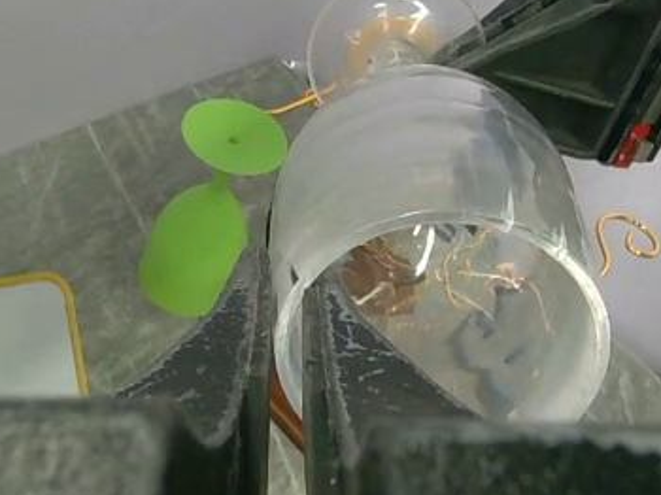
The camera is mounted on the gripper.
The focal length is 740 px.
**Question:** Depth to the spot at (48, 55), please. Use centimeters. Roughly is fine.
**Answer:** It's roughly 70 cm from the lens.

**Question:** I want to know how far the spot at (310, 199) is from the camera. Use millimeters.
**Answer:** It's roughly 147 mm from the lens.

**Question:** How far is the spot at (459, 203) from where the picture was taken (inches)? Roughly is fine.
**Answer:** 6 in, roughly.

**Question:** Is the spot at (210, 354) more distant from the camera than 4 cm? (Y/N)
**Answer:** Y

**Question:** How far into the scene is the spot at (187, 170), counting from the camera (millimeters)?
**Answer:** Maybe 838 mm.

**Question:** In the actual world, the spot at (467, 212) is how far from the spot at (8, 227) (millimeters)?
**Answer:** About 656 mm.

